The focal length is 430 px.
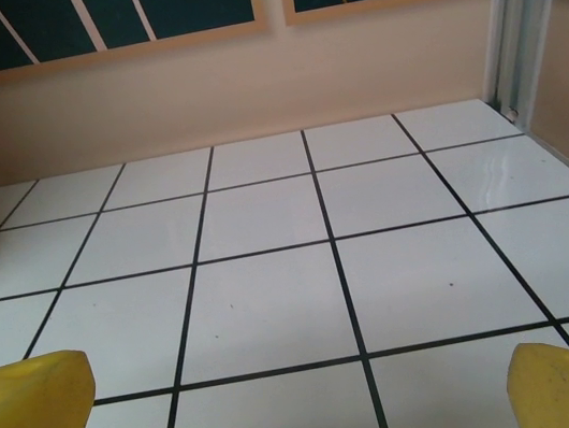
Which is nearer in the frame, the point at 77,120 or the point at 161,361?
the point at 161,361

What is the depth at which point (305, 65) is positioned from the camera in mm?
469

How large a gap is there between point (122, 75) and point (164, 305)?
0.294 m

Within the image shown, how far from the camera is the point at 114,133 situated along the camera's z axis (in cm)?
49.3

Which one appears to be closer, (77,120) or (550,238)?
(550,238)

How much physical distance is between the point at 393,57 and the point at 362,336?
350mm

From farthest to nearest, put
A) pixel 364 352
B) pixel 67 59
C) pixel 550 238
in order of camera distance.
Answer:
pixel 67 59, pixel 550 238, pixel 364 352

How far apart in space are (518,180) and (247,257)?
0.216 meters

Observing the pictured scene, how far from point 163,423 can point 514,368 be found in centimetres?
17.5

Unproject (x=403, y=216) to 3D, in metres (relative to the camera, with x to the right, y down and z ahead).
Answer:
(0.087, 0.002, 0.311)

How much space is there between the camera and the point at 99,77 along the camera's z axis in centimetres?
45.8

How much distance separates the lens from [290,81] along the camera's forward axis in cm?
47.7

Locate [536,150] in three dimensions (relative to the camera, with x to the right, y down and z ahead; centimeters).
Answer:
(21.4, -5.4, 35.6)

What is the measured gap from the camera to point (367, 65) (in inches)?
18.66

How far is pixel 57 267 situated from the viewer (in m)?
0.331

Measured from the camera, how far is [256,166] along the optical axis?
0.414 metres

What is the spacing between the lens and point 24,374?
3.08 inches

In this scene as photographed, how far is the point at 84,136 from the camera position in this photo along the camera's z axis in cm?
49.2

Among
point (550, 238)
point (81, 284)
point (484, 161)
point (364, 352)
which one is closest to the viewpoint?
point (364, 352)

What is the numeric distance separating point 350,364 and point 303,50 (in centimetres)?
35.2

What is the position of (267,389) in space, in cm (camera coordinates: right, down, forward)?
(-0.8, 8.8, 21.3)

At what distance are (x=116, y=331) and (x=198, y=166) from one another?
0.212 m
